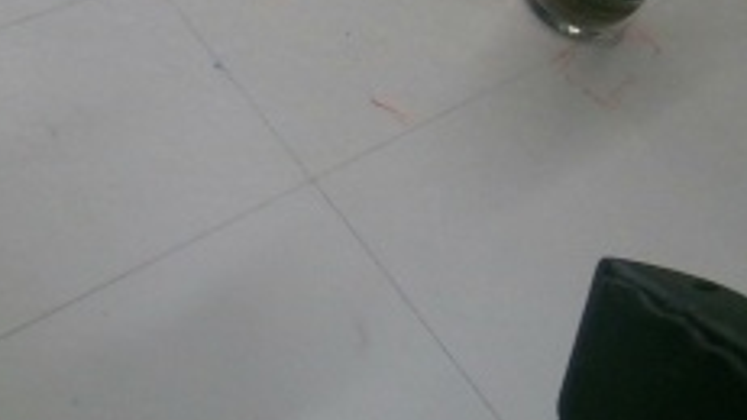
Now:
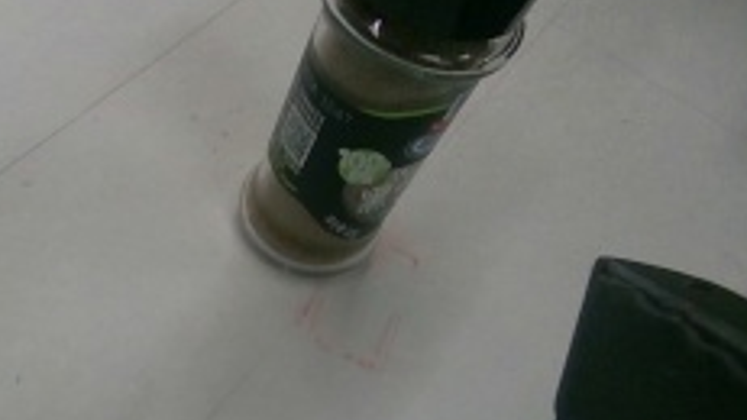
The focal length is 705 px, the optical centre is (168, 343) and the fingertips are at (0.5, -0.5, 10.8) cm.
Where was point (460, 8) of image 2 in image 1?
out of view
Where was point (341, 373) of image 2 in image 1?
[580, 99]
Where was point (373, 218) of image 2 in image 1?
out of view
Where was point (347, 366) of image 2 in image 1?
[584, 100]
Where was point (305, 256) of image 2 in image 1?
[574, 13]
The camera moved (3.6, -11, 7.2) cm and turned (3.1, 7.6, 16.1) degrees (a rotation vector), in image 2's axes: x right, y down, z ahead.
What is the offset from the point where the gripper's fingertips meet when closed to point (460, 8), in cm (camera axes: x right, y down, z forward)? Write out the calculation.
Same point in image 1: out of view, so can't triangulate
Depth ≈ 12.6 cm
Right of the camera = (x - centre x) * depth / focal length = (460 - 168) * 12.6 / 705 = 5.2 cm
Down from the camera = (y - centre y) * depth / focal length = (8 - 343) * 12.6 / 705 = -6.0 cm
Offset = (right, down, depth) - fingertips = (5.2, -6.0, 12.6) - (0.5, -0.5, 10.8) = (4.7, -5.5, 1.8) cm
Between the fingers? no
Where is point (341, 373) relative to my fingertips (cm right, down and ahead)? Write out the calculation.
Same point in image 1: (580, 99)
Lens distortion: small
Without the rotation = (580, 99) rotated by (-3.1, -7.6, -16.1) degrees = (387, 70)
Disparity in y = 70 - 373 = -303 px
Pixels from centre = 70 - 343 = -273 px
Depth = (focal length * move down - pixels from centre * move ahead) / disparity = (705 * (-11) - (-273) * 7.2) / (-303) = (-7755 - (-1965.6)) / (-303) = -5789.4 / (-303) = 19.1 cm
Right of the camera = (x - centre x) * depth / focal length = (341 - 168) * 19.1 / 705 = 4.7 cm
Down from the camera = (y - centre y) * depth / focal length = (373 - 343) * 19.1 / 705 = 0.8 cm
Offset = (right, down, depth) - fingertips = (4.7, 0.8, 19.1) - (0.5, -0.5, 10.8) = (4.2, 1.3, 8.3) cm
Between the fingers? no
